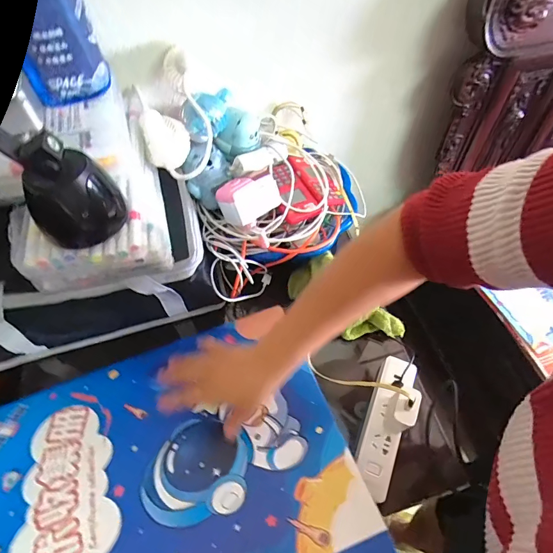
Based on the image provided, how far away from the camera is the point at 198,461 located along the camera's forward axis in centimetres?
45.5

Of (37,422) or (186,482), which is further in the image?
(37,422)

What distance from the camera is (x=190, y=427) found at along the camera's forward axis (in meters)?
0.482

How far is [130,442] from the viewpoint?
1.568ft

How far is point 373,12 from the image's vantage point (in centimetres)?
57.1

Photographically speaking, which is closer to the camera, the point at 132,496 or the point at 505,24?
the point at 132,496

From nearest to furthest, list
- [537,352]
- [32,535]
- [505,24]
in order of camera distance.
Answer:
1. [32,535]
2. [505,24]
3. [537,352]

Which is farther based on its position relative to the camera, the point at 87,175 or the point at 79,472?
the point at 79,472

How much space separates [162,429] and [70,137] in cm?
37.0

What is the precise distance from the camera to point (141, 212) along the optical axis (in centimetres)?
44.1

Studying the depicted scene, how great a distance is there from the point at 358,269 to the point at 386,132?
581mm

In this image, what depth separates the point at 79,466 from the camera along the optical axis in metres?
0.467

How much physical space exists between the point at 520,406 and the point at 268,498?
0.282 metres

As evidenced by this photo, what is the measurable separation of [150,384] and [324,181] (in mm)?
404

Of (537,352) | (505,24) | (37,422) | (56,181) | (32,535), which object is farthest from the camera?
(537,352)

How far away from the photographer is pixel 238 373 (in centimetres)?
41.8

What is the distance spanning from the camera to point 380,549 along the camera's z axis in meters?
0.380

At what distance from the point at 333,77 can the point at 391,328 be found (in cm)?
51.5

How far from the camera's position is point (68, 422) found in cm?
50.4

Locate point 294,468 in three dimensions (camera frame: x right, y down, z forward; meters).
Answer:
(0.021, 0.225, 0.440)

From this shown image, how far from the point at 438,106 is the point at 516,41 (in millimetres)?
155

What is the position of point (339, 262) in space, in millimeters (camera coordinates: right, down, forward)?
(61, -14, 362)

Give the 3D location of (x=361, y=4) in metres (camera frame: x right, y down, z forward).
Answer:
(0.130, -0.415, 0.573)
